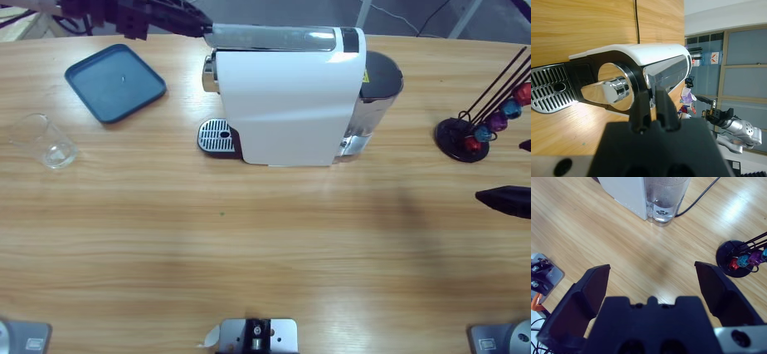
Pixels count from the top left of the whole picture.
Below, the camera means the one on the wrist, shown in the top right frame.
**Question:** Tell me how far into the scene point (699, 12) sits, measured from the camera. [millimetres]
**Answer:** 1658 millimeters

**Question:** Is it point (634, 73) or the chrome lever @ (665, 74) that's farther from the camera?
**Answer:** The chrome lever @ (665, 74)

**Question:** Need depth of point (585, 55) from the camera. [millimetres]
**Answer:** 176 millimeters

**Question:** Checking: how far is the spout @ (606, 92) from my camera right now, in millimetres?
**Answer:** 128 millimeters

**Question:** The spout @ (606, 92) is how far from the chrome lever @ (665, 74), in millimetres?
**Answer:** 84 millimeters

